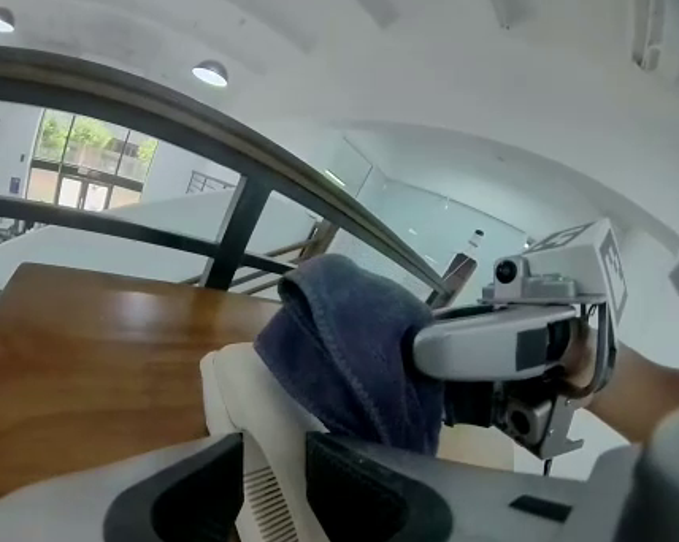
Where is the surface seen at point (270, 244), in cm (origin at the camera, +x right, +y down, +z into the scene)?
(-77.0, -31.6, 269.1)

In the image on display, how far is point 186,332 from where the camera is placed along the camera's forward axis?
25.4 cm

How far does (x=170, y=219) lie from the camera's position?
160.9 cm

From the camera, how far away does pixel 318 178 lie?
521mm

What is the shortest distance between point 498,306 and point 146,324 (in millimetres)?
346

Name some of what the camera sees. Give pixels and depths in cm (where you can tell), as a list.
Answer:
- dark metal railing [83,83]
- cloth [360,352]: 10.3 cm
- white handset [270,512]: 8.2 cm

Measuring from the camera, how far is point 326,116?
3807mm

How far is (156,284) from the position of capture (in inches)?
11.96

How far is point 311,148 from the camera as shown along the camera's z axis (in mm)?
4200

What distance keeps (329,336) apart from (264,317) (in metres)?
0.340

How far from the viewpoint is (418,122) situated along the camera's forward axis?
288.1 cm

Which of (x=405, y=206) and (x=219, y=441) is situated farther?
(x=405, y=206)

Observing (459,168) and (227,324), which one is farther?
(459,168)

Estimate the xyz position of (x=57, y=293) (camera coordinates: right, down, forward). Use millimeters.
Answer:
(-322, 7, 162)

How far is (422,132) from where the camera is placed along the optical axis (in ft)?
9.607

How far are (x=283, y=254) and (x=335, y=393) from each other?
9.365 feet

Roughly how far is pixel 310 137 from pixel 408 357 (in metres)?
4.861

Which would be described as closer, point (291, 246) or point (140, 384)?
point (140, 384)
